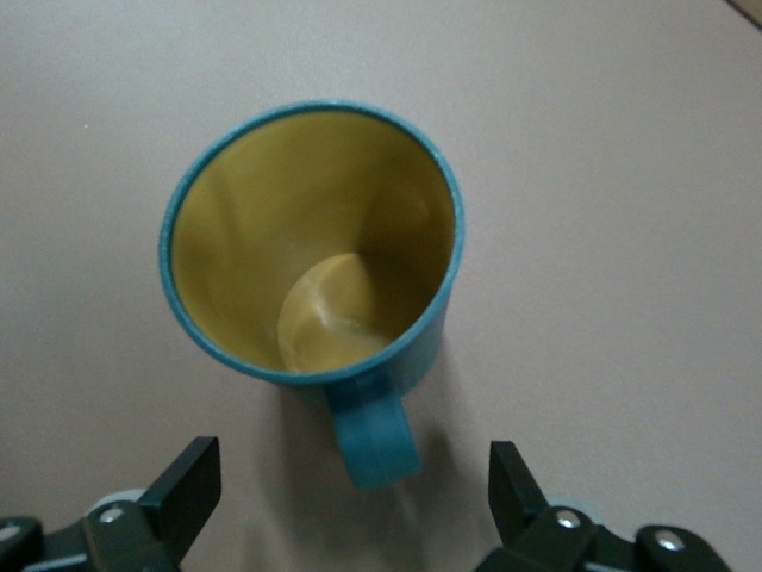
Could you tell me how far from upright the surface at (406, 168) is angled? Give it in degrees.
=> 1
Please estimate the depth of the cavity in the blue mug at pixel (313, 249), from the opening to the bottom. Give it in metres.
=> 0.097
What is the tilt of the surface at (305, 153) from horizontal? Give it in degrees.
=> 88
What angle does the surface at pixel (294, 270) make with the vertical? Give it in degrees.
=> 2
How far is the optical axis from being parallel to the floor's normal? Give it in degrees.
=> 22
